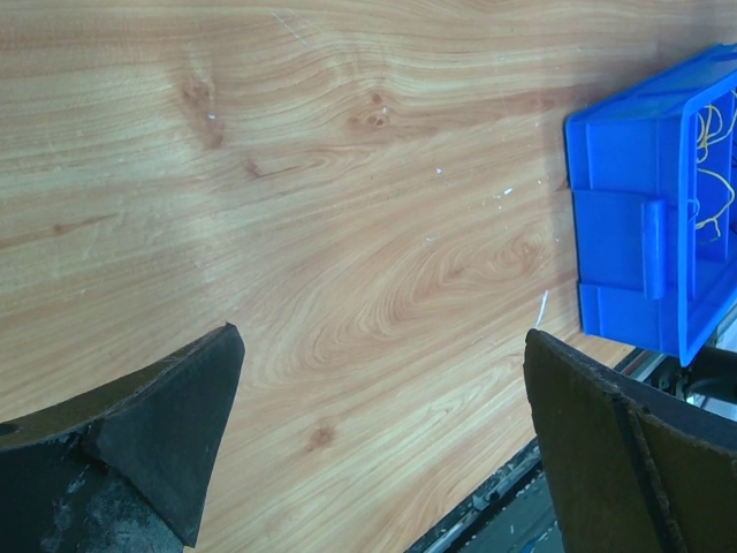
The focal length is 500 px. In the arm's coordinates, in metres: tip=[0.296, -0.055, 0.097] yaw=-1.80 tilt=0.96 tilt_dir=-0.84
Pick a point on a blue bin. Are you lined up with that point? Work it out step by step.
Blue bin: pixel (665, 273)
Where the gripper would land if it went straight down: (245, 293)
Error right in the image ≈ 0.288 m
Error up in the image ≈ -0.006 m (measured in the arm's xy plane; from this camera angle, the point appears above the landing spot)
Image right, in the arm's axes = (cos(yaw), sin(yaw)) = (cos(-1.80), sin(-1.80)) = (-0.227, -0.974)
Image up, in the arm's axes = (-sin(yaw), cos(yaw)) = (0.974, -0.227)
Move = error right · image right + error up · image up = 0.288 · (-0.227, -0.974) + (-0.006) · (0.974, -0.227) = (-0.071, -0.279) m
New position = tip + move = (0.296, -0.055) + (-0.071, -0.279) = (0.225, -0.334) m
Length of the move = √((-0.071)² + (-0.279)²) = 0.288 m
Lined up (within 0.02 m)? 0.288 ≥ 0.02, so no
